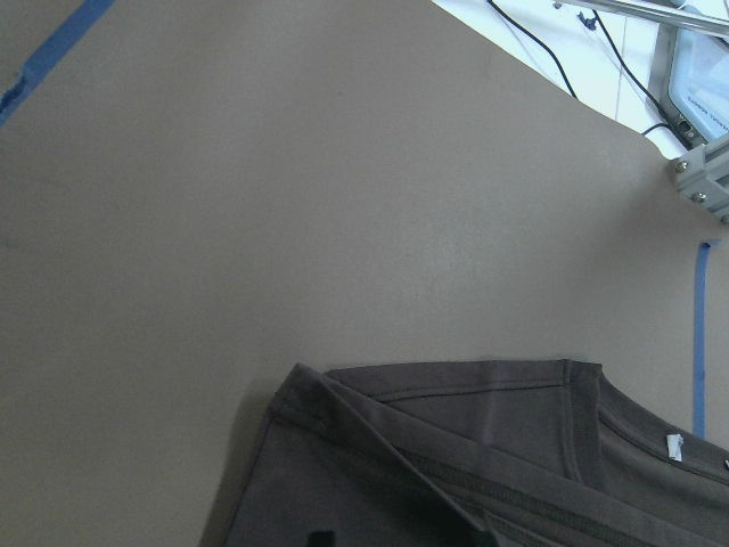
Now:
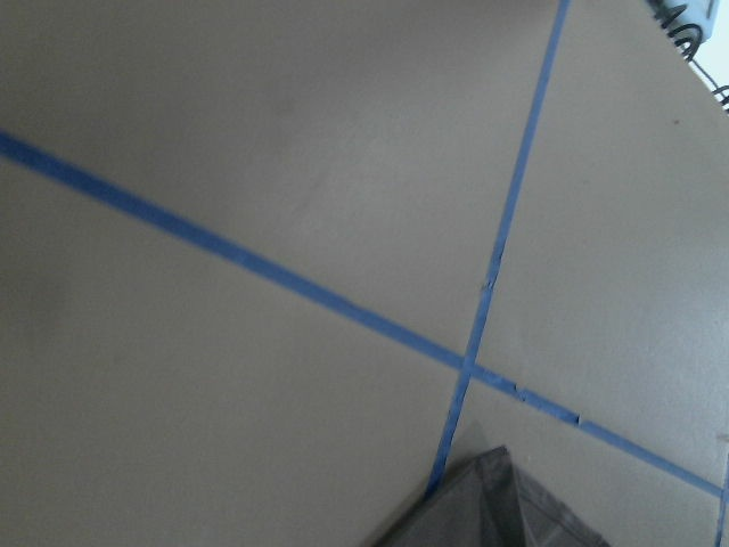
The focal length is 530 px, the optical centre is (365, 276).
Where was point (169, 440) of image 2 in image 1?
out of view
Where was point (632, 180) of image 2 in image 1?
out of view
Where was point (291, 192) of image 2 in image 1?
out of view
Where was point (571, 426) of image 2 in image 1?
out of view
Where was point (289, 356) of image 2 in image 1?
out of view
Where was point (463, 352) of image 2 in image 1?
out of view
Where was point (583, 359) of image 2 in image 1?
out of view
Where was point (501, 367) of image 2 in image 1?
out of view
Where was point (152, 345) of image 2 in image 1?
out of view
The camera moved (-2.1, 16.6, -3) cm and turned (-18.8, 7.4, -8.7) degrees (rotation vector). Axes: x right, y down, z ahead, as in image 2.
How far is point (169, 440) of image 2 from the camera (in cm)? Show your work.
In image 1: out of view, so can't triangulate
Depth by eye ≈ 22.8 cm
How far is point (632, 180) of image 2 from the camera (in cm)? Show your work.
In image 1: out of view, so can't triangulate
Depth by eye ≈ 41.9 cm
